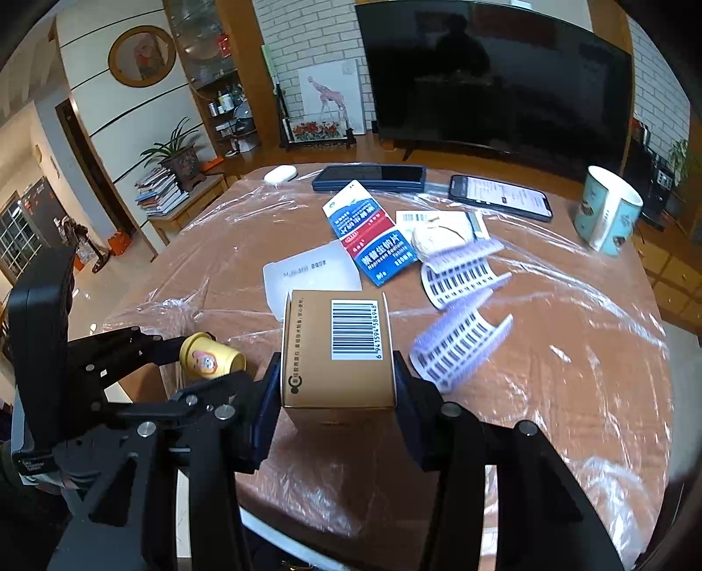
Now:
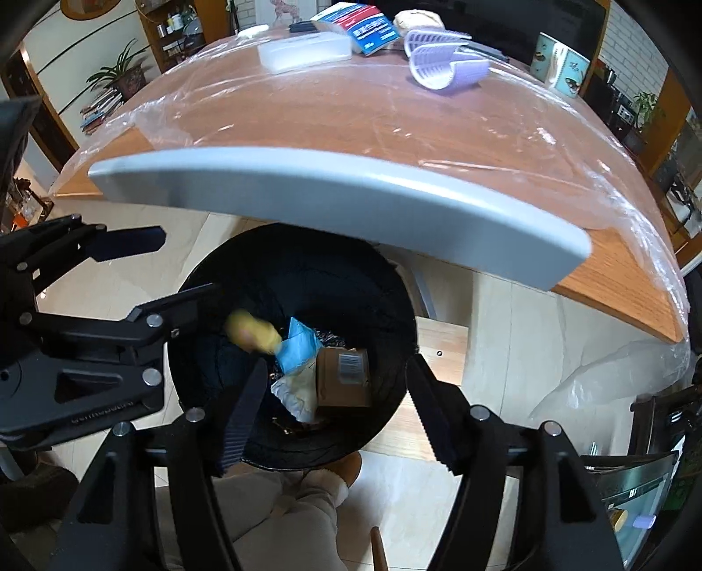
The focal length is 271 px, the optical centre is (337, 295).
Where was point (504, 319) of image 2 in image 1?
hidden
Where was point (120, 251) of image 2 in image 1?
moved
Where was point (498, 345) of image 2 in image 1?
hidden
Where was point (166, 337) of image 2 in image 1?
on the gripper
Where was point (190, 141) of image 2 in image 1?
hidden
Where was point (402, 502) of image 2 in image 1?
out of view
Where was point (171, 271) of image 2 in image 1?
hidden
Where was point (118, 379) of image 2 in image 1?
on the gripper
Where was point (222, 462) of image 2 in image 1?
on the gripper
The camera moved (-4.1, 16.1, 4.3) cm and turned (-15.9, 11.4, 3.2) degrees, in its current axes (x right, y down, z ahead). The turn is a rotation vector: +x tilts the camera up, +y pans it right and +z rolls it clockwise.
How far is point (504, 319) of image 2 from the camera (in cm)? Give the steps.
Match in image 1: hidden, so can't triangulate
Estimated depth ≈ 89.4 cm
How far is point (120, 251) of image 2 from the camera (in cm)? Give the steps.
Match in image 1: it moved, so can't triangulate
Estimated depth ≈ 12.6 cm
